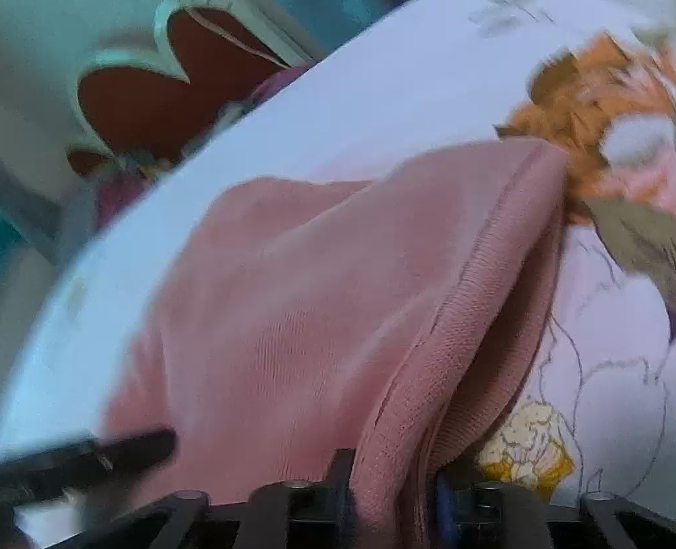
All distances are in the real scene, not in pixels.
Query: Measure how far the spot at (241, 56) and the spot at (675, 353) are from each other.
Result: Around 1.613 m.
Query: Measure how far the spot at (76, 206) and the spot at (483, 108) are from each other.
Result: Around 2.065 m.
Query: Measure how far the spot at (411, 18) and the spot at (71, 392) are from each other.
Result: Around 0.558 m.
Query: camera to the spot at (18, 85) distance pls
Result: Close to 1.889 m.
